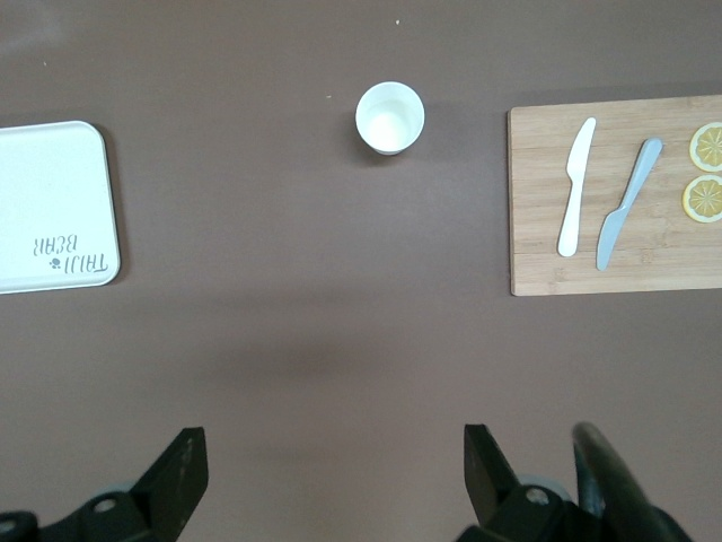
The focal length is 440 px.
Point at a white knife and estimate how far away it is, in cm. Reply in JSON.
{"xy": [580, 149], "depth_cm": 54.2}
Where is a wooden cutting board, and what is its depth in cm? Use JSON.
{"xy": [666, 251], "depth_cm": 55.0}
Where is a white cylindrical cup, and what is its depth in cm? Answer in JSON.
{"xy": [389, 112], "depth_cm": 55.5}
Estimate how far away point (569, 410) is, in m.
0.58
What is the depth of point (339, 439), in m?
0.60
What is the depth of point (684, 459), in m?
0.58
